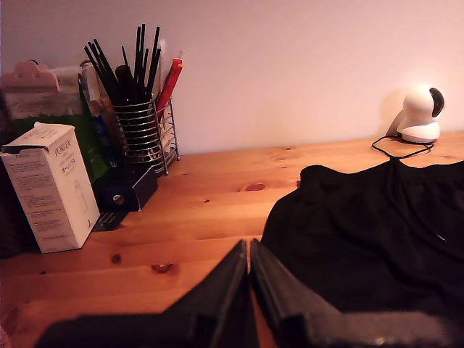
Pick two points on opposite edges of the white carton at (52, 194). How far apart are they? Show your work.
Actual size ≈ 17.0 cm
Edge pixels: (33, 128), (69, 249)
Size in pixels = √((69 - 33)² + (249 - 128)²) = 126 px
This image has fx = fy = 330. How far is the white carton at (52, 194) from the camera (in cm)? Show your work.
Distance from the camera = focal length · actual size / size in pixels = 330 · 17.0 / 126 = 44.5 cm
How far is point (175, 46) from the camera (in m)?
0.69
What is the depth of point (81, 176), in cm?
48.0
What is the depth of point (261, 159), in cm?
70.5
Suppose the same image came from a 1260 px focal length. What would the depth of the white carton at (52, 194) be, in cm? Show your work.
Distance from the camera = focal length · actual size / size in pixels = 1260 · 17.0 / 126 = 170.0 cm
